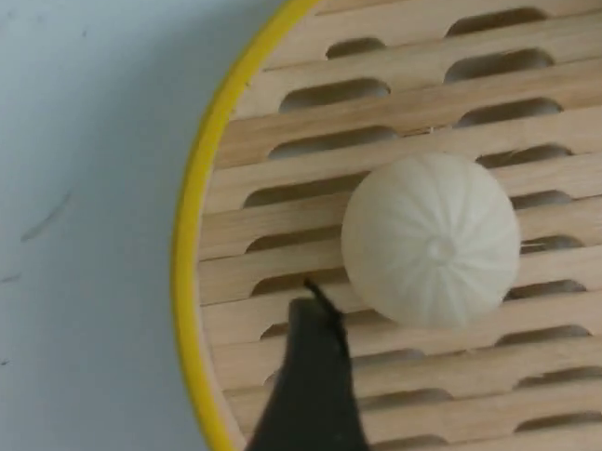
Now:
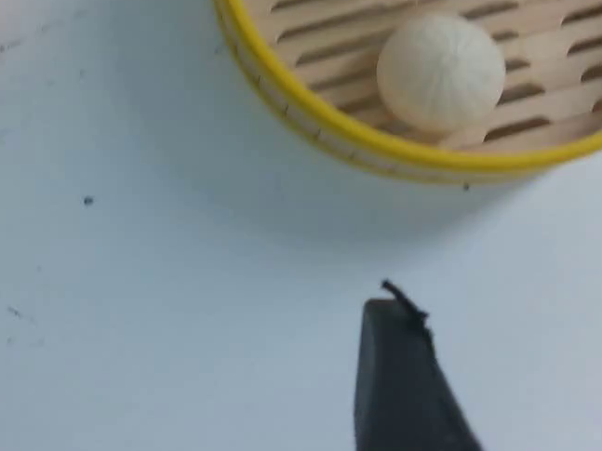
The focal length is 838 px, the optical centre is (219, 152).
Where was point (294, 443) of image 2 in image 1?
out of view
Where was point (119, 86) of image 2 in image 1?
[55, 380]
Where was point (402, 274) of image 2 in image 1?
out of view
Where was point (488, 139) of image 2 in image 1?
out of view
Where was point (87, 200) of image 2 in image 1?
out of view
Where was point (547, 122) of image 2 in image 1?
out of view
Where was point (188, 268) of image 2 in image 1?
out of view
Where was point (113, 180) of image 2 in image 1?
out of view
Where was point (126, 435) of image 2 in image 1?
out of view
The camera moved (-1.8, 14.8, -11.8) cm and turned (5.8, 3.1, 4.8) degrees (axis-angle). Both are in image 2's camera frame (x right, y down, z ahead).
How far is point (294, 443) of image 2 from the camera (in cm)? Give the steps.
In image 1: out of view, so can't triangulate
Estimated depth: about 37.9 cm
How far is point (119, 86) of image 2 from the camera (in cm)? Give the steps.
In image 1: (55, 380)
Lens distortion: small
Without the rotation = (55, 380) rotated by (-5.8, -3.1, -4.8) degrees = (25, 493)
Shift in y = 493 - 86 = 407 px
Pixels from centre = 493 - 152 = 341 px
Depth = (focal length * move down - pixels from centre * move ahead) / shift = (838 * 14.8 - 341 * (-11.8)) / 407 = (12402.4 - (-4023.8)) / 407 = 16426.2 / 407 = 40.4 cm
